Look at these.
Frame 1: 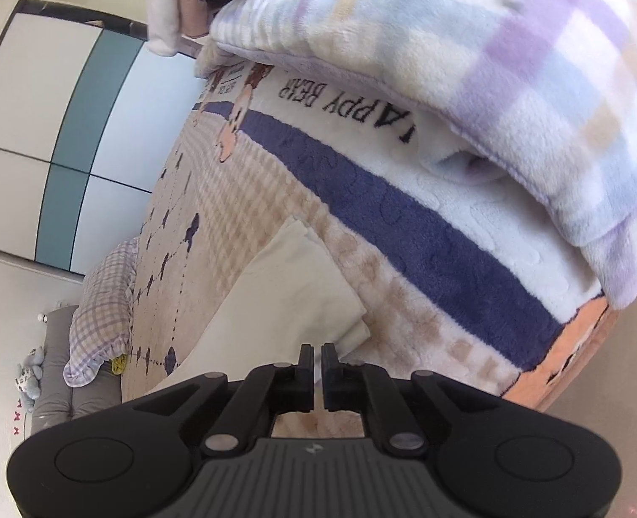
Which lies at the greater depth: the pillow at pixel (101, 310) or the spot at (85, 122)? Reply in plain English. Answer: Looking at the pillow at pixel (101, 310) and the spot at (85, 122), the one further back is the spot at (85, 122).
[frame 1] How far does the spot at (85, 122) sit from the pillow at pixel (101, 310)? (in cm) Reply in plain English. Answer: The pillow at pixel (101, 310) and the spot at (85, 122) are 124.0 cm apart.
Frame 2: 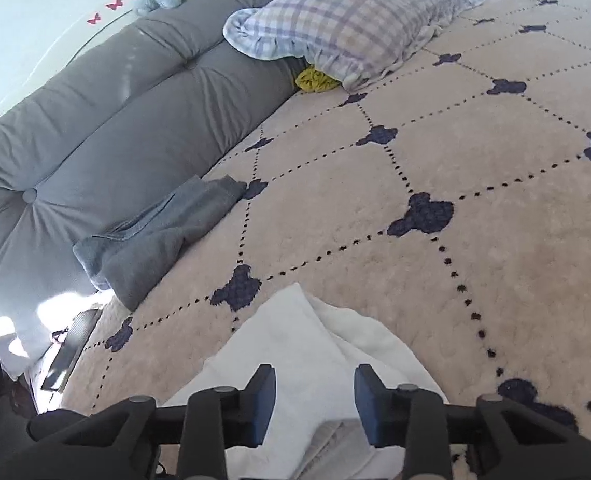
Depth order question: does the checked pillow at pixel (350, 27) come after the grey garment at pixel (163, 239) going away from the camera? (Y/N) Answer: Y
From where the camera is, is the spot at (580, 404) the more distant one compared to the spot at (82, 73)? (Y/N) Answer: N
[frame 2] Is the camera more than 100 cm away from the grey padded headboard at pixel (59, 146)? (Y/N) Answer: N
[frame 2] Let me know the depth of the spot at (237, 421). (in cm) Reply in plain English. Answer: The distance between the lens and the spot at (237, 421) is 8.8 cm.
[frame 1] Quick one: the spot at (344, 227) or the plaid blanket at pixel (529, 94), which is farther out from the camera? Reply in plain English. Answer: Given the plaid blanket at pixel (529, 94) and the spot at (344, 227), the farther one from the lens is the spot at (344, 227).
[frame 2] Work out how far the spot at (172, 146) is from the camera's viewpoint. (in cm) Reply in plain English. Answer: The camera is separated from the spot at (172, 146) by 76.4 cm.
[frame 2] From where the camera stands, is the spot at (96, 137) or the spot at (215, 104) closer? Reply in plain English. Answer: Of the spot at (96, 137) and the spot at (215, 104), the one in front from the camera's view is the spot at (96, 137).
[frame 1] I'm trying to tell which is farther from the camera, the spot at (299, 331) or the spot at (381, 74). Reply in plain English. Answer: Between the spot at (299, 331) and the spot at (381, 74), the one lying at greater depth is the spot at (299, 331).
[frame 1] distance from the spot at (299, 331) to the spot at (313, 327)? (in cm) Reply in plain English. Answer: Taking depth into account, the spot at (299, 331) and the spot at (313, 327) are 1.2 cm apart.
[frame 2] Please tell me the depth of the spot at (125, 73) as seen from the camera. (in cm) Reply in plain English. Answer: From where the picture was taken, the spot at (125, 73) is about 74.6 cm away.
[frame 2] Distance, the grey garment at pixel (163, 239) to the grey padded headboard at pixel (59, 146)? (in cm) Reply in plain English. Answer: Straight-line distance, the grey garment at pixel (163, 239) to the grey padded headboard at pixel (59, 146): 35.9 cm.
